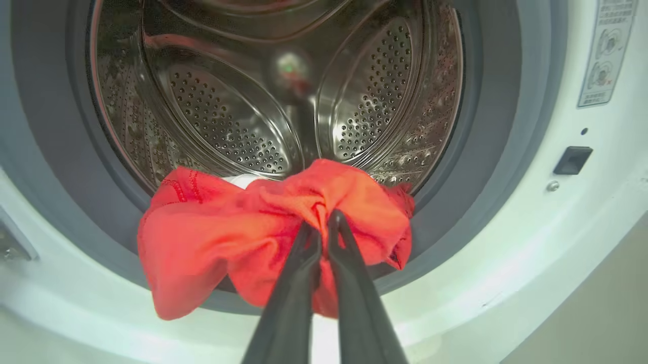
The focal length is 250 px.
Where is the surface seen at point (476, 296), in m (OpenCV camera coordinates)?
(0.154, 0.103, 0.249)

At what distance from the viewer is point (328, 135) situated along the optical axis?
51.8cm

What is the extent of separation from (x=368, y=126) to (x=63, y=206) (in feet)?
1.599

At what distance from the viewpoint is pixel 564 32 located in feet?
0.416

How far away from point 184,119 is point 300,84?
248 mm

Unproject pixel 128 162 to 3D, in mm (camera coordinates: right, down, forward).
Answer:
(-184, -32, 224)

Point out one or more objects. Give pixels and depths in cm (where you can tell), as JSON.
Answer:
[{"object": "clothes", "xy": [228, 238]}, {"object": "drum", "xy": [228, 121], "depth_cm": 50.1}, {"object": "grey gasket", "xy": [486, 151], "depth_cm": 17.8}]

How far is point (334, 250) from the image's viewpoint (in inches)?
3.12

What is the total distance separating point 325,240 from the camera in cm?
8.6

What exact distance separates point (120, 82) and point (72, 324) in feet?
1.130

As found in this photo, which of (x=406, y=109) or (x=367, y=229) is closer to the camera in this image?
(x=367, y=229)

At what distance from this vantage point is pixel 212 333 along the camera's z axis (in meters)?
0.249

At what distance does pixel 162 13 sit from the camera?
0.386 m

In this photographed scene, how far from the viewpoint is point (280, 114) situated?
49.3 cm

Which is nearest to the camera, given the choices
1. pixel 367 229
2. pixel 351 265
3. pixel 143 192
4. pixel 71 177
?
pixel 351 265

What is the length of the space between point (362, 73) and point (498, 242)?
37.6 cm

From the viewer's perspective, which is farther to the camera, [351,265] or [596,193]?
[596,193]

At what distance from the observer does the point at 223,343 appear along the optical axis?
0.259 m
